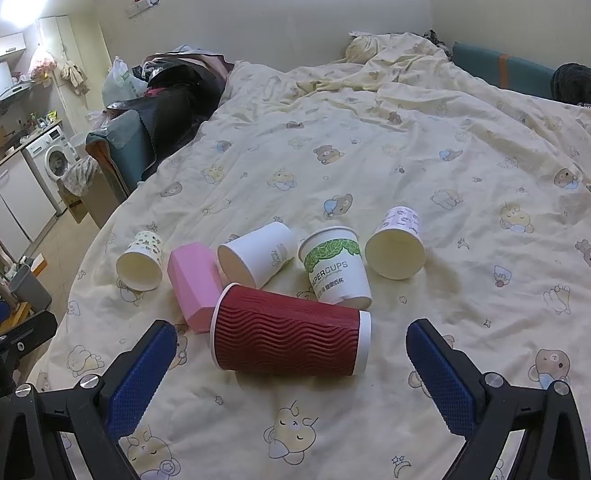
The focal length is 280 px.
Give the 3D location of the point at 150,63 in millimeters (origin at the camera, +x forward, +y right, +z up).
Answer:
(1079, -742, 910)

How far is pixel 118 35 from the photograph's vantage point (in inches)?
44.05

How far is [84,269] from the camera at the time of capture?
0.36m

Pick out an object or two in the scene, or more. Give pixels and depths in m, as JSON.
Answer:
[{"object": "dark red ribbed paper cup", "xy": [289, 336], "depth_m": 0.214}]

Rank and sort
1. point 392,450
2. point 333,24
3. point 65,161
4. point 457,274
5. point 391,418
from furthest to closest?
point 65,161
point 333,24
point 457,274
point 391,418
point 392,450

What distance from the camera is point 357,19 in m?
1.21

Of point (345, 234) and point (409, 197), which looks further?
point (409, 197)

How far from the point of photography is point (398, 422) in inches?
7.44

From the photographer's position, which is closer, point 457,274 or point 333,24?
point 457,274

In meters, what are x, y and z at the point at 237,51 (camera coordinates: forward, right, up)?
(1.312, -0.325, 1.080)

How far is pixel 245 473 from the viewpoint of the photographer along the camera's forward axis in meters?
0.17

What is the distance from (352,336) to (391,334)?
0.246 feet

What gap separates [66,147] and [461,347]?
3.30 metres

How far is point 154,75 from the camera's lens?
1003mm

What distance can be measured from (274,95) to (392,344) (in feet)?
3.41

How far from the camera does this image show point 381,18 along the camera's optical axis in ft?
3.91

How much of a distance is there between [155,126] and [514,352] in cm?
89.2

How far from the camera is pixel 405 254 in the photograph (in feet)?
0.96
